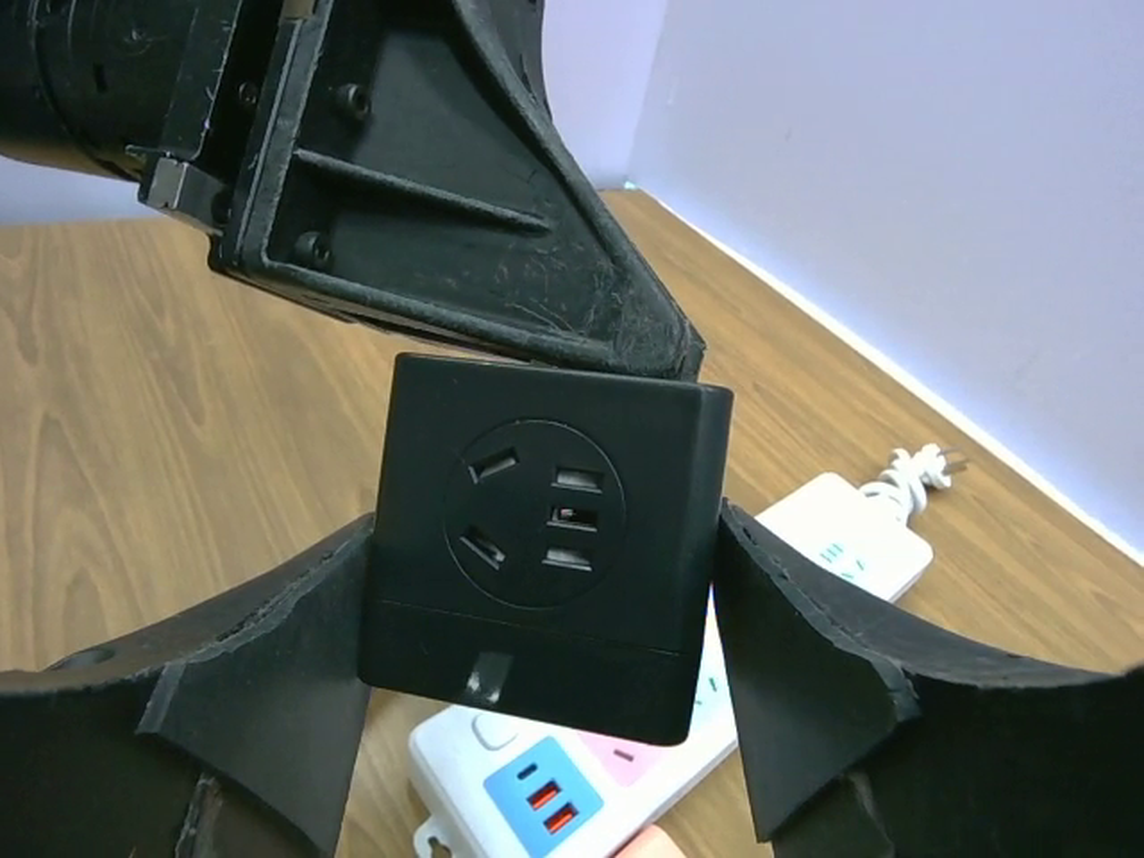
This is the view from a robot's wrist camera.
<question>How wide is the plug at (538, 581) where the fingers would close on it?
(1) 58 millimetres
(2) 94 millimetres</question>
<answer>(1)</answer>
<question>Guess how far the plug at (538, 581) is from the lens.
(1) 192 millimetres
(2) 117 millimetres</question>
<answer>(2)</answer>
